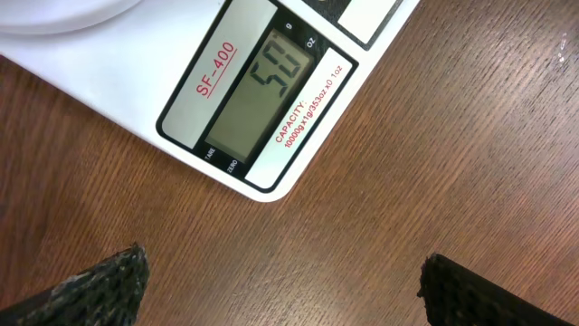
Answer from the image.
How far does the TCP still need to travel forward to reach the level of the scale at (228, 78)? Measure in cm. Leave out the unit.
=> 4.7
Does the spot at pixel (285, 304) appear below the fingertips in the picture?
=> Yes
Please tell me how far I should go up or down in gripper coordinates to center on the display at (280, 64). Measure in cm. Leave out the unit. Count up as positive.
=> 5.6
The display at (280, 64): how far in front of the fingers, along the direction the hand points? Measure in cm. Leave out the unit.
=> 5.1
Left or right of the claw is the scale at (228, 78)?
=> left
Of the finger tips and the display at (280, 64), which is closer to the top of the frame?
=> The display at (280, 64)
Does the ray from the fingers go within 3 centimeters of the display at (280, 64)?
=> No
